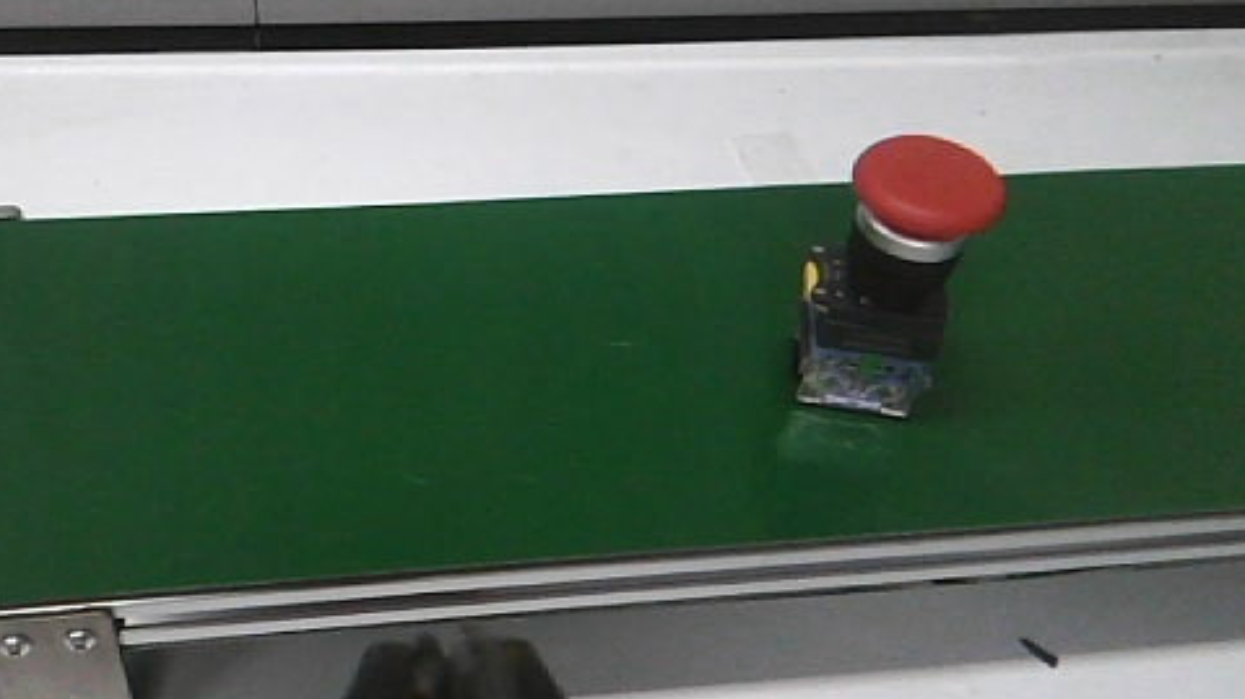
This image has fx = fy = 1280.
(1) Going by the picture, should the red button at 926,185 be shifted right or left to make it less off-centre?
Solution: Left
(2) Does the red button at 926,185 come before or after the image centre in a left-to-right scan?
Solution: After
